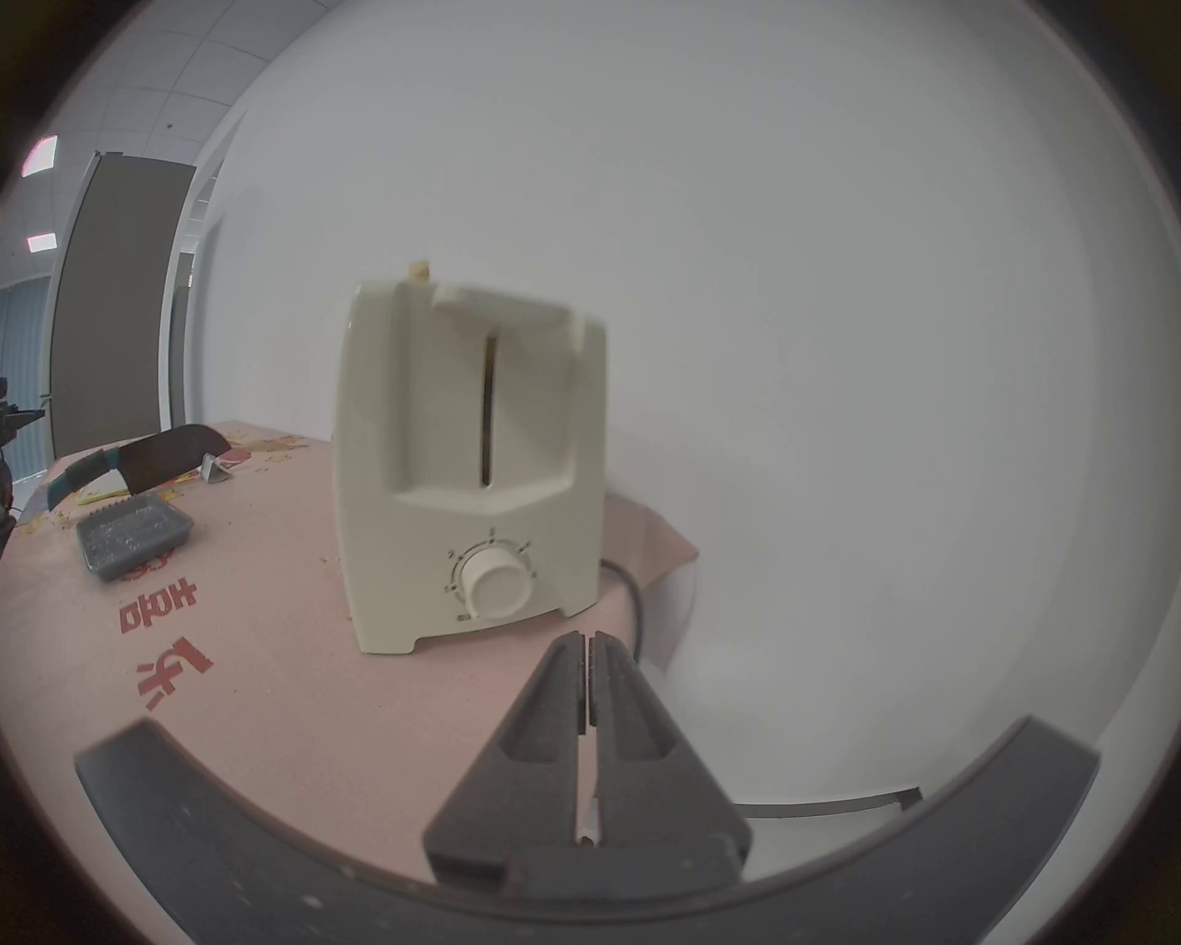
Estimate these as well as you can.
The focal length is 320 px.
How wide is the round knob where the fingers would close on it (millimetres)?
29 mm
